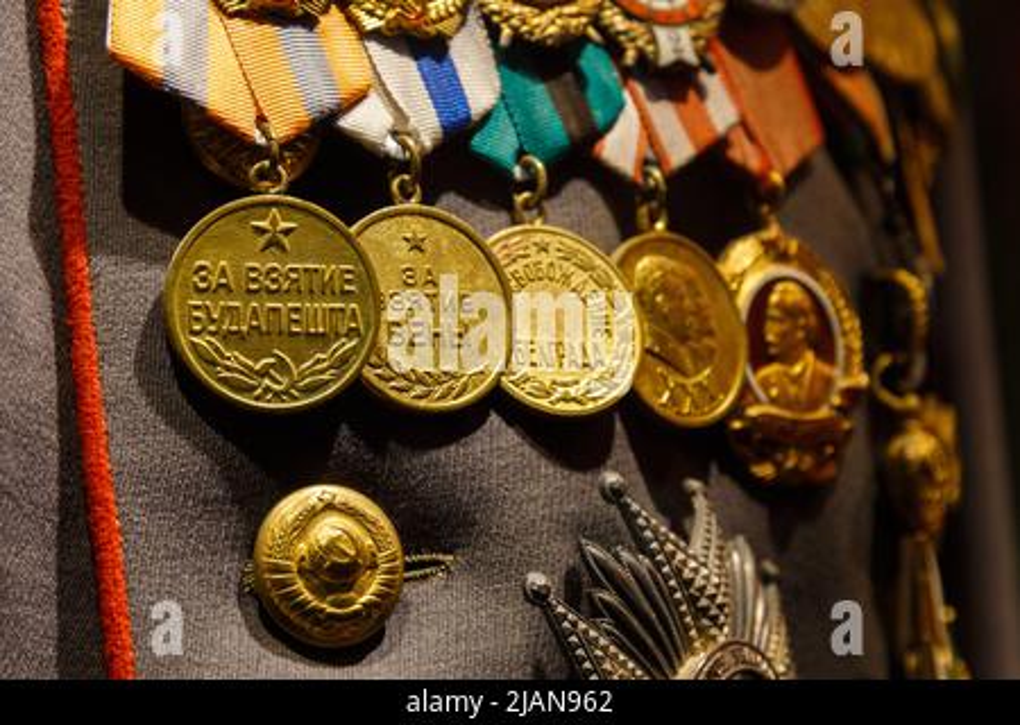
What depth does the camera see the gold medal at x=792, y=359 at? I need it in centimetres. 48.3 cm
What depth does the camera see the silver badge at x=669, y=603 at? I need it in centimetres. 43.8 cm
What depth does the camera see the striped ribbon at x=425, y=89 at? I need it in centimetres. 43.6 cm
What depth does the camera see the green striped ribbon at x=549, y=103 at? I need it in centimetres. 45.3 cm
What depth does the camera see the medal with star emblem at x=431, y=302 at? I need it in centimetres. 42.8 cm
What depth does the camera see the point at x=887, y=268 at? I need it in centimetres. 52.6 cm
